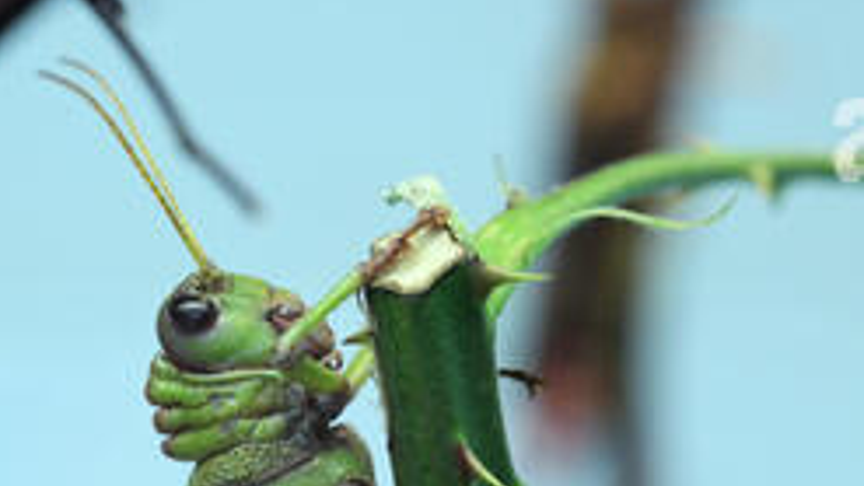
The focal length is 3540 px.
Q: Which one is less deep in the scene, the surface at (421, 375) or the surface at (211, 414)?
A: The surface at (421, 375).
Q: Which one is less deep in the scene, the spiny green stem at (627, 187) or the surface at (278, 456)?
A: The spiny green stem at (627, 187).
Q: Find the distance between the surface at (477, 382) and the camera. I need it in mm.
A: 318 mm.
